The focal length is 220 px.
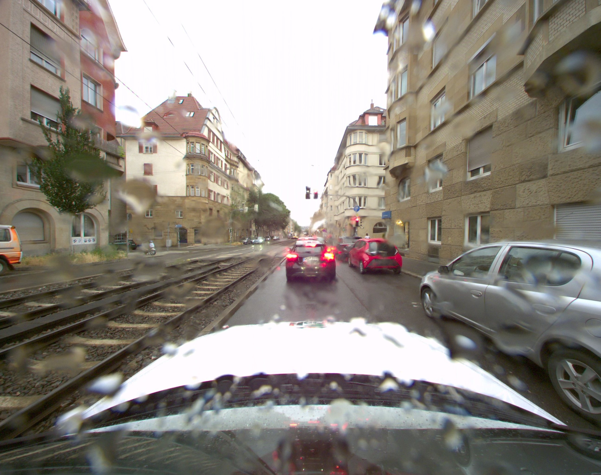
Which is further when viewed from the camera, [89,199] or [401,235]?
[401,235]

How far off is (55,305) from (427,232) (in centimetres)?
1494

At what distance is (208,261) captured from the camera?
1441 centimetres

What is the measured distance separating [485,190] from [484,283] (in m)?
7.44

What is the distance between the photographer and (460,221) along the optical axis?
981 centimetres

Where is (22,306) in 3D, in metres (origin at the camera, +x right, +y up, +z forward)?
(-6.61, -1.62, 5.27)

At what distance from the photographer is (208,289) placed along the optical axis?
718 cm

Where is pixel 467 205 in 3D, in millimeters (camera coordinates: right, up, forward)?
(6844, 1260, 9458)

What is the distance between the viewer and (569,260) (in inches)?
82.9

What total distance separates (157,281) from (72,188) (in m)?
9.33

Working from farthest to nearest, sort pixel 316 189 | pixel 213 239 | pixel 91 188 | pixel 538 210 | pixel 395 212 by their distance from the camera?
pixel 213 239
pixel 316 189
pixel 395 212
pixel 91 188
pixel 538 210

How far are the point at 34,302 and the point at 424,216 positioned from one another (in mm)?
15601

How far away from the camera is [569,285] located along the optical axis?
201cm

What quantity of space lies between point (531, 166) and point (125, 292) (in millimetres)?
12157

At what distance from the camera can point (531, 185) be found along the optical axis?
22.2 feet

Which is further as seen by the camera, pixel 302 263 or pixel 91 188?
pixel 91 188

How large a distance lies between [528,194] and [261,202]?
54133 mm

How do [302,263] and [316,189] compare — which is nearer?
[302,263]

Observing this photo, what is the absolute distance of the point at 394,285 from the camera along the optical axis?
8.73 meters

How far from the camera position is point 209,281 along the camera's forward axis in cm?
841

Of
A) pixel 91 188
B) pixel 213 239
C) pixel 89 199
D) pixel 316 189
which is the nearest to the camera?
pixel 91 188

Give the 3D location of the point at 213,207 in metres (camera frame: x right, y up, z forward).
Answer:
(-15.93, 4.97, 39.27)

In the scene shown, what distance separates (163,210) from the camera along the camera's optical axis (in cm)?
3457
